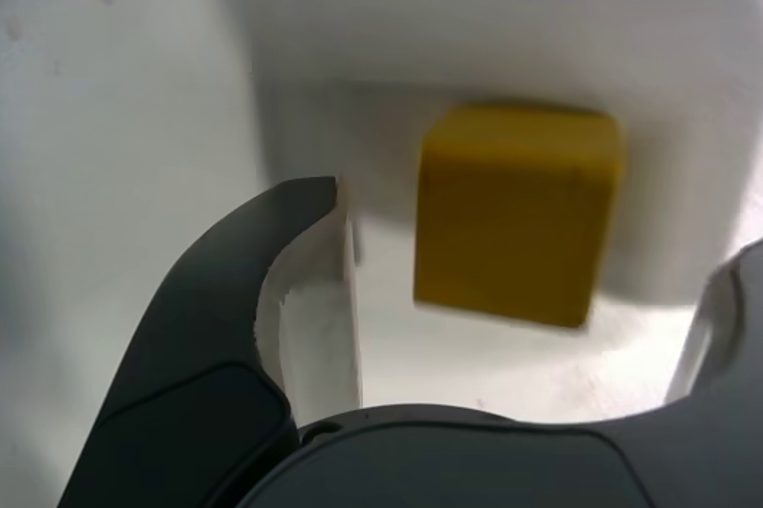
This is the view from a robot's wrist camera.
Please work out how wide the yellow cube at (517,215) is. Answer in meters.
0.040 meters.
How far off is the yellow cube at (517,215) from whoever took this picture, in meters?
0.118 meters.
